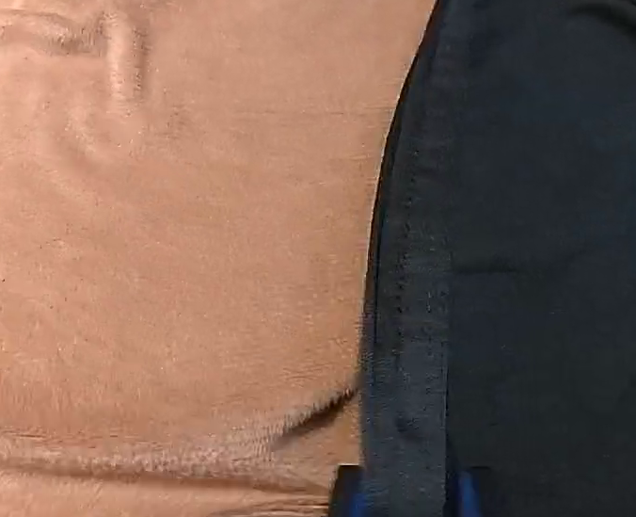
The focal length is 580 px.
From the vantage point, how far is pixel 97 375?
11.9 centimetres

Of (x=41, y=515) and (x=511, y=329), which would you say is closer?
(x=41, y=515)

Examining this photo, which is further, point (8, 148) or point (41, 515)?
point (8, 148)

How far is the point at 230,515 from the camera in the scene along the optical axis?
0.352 feet

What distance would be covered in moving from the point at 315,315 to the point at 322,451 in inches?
1.19

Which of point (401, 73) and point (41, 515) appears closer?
point (41, 515)

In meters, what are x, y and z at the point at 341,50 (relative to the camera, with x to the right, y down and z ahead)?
(0.006, -0.066, 0.177)

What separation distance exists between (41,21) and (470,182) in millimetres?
151

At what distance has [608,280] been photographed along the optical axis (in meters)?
0.143

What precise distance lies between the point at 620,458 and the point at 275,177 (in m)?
0.111

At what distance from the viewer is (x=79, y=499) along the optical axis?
10.5 centimetres

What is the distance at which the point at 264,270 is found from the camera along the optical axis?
13.5cm

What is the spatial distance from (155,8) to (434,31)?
0.302ft

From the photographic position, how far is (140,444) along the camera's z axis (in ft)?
0.369

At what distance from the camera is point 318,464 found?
11.7 centimetres

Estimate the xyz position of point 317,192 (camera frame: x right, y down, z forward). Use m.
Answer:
(0.000, -0.017, 0.148)

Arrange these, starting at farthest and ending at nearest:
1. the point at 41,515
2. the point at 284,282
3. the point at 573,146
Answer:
the point at 573,146, the point at 284,282, the point at 41,515

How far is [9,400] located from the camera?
0.112 metres

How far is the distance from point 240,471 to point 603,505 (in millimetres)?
84

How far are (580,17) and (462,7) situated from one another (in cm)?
5.2

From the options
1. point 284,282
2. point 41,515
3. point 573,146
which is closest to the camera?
point 41,515

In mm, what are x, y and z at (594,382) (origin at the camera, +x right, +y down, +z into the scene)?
(68, 30, 130)

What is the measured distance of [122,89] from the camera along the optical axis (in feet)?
0.523
